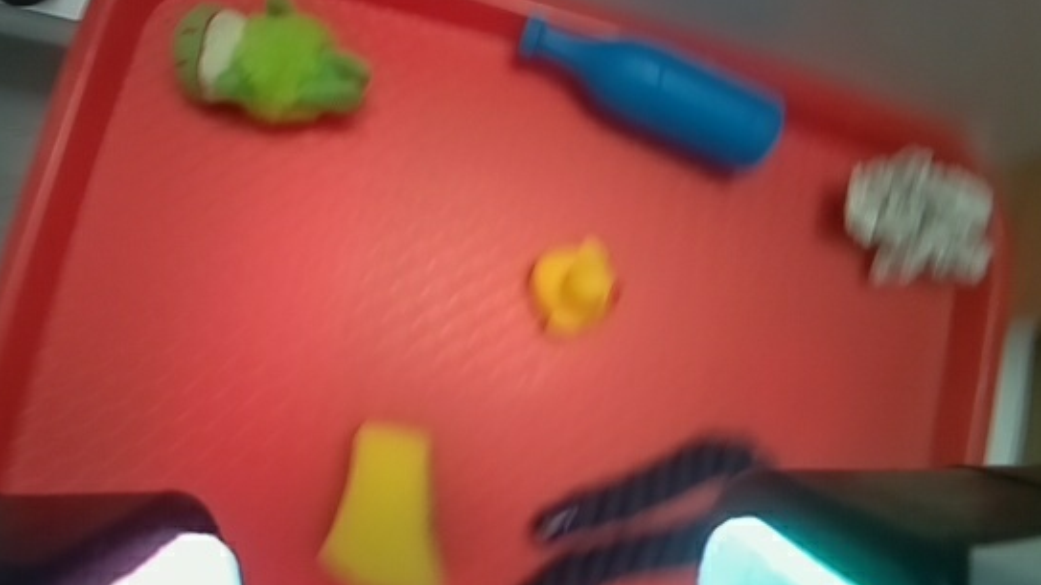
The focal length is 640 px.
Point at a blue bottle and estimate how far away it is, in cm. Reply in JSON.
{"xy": [654, 93], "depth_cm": 25.2}
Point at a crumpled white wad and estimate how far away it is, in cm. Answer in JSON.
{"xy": [919, 215], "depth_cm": 25.5}
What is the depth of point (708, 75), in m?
0.254
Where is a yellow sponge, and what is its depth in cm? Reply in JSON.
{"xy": [384, 509], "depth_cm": 22.0}
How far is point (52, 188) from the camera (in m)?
0.234
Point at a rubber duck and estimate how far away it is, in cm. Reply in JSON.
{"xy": [574, 284], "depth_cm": 24.4}
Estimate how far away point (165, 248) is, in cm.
24.8
